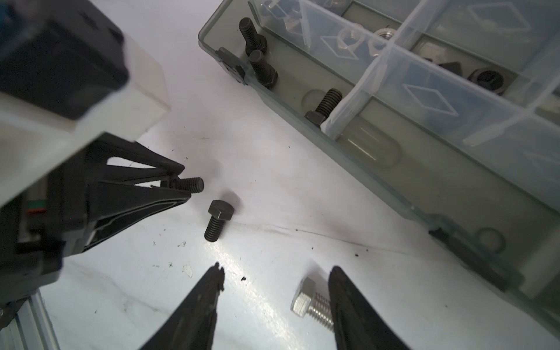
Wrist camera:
Q1. Once the picture is rotated 180 degrees, which would have the smaller top-origin y pixel value, the silver hex-head screw located at (312, 299) or the black nut located at (486, 80)?
A1. the silver hex-head screw

Q2. For someone facing the lens head-on, which arm, left or right, would have to reach across their body to touch the held screw located at (189, 184)?
A2. left

Q3. Nudge the held screw located at (189, 184) a little leftward in the picture: are the silver hex-head screw located at (312, 299) and the held screw located at (189, 184) then further apart or closer together?
A3. further apart

Q4. For someone standing behind the camera and facing the same way, is the black nut located at (486, 80) to their right or left of the silver hex-head screw located at (312, 299)?
A4. right

